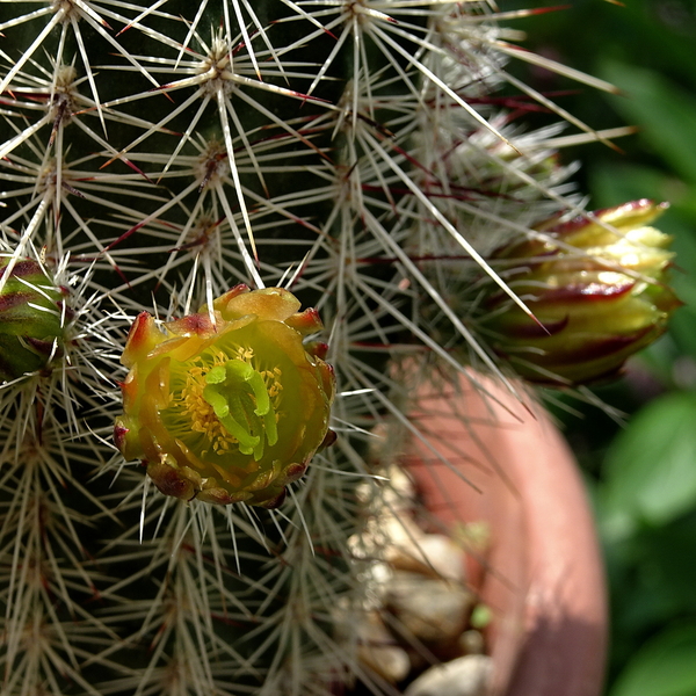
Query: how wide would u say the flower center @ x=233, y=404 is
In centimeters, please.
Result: 1.0cm
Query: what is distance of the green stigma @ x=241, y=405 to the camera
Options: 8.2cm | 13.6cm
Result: 13.6cm
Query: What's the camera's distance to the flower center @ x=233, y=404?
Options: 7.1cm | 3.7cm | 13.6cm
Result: 13.6cm
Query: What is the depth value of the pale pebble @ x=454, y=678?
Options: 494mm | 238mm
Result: 238mm
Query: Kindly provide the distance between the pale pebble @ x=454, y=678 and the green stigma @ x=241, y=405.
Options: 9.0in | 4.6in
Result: 4.6in
